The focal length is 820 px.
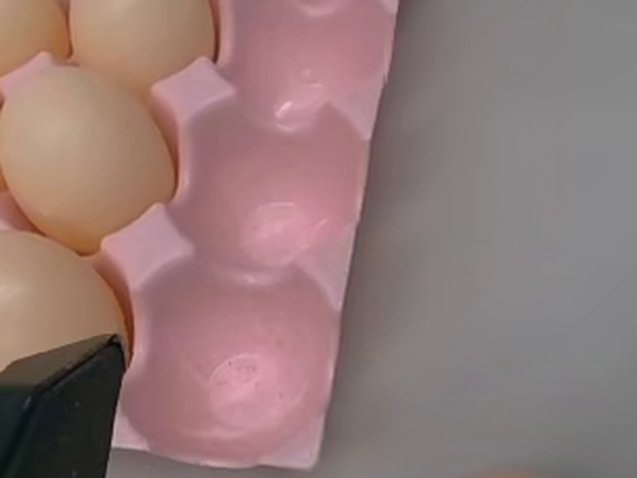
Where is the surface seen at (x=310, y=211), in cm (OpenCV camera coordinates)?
(-0.2, -0.7, 20.6)

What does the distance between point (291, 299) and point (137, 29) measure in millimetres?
80

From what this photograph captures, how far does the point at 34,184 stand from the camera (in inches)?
7.23

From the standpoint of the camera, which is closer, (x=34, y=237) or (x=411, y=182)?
(x=34, y=237)

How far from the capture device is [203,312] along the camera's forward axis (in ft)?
0.603

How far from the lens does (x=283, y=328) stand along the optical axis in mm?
183

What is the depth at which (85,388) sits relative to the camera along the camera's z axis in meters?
0.087

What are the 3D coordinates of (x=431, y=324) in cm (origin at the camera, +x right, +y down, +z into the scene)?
(2.7, 2.1, 19.3)

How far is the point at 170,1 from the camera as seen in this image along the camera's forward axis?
8.26 inches

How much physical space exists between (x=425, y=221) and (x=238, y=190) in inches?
1.91

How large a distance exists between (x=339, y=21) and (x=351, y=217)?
0.222 ft

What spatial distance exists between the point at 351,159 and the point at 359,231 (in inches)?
1.01

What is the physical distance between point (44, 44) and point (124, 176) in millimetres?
54

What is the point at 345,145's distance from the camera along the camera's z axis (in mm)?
195

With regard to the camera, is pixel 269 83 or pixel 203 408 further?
pixel 269 83

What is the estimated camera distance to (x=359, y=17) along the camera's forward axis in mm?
220

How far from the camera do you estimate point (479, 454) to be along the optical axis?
17.1cm

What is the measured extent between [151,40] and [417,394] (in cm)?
10.9

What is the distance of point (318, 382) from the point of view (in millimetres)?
170

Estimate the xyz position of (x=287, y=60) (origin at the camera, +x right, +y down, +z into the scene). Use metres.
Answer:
(-0.009, -0.049, 0.230)

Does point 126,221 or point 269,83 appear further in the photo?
point 269,83
